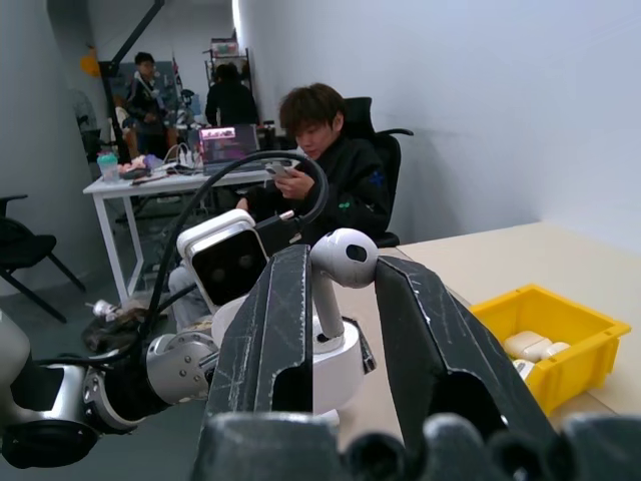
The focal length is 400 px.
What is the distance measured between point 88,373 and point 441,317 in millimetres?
350

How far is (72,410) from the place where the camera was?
0.30m

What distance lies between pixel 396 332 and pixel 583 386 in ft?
1.40

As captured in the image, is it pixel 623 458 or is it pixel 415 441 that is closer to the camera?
pixel 623 458

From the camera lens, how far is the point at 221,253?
0.23 meters

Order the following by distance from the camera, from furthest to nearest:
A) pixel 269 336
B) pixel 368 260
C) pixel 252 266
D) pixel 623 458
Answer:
pixel 252 266 > pixel 368 260 > pixel 269 336 > pixel 623 458

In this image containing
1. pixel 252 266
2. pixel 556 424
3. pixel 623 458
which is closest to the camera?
pixel 623 458

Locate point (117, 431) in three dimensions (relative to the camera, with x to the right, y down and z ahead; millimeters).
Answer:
(-161, 158, 318)

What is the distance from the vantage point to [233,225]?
229mm

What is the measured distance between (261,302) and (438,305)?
32 mm

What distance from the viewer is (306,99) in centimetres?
122.1

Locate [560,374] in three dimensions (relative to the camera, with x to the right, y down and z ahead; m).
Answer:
(0.229, 0.127, 0.363)

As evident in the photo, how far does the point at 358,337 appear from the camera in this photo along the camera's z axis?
0.737 ft

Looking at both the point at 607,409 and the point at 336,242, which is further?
the point at 607,409

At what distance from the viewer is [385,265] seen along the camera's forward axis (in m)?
0.09

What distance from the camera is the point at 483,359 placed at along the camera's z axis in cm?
6.2

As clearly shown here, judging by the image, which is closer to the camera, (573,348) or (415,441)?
(415,441)

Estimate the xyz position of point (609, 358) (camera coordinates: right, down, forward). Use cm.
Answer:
(29.8, 12.2, 39.3)

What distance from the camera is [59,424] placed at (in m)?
0.29

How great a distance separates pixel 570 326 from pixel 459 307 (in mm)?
461

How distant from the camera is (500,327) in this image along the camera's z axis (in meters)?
0.47

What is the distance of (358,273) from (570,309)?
1.469 ft

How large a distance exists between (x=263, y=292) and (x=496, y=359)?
0.135 ft
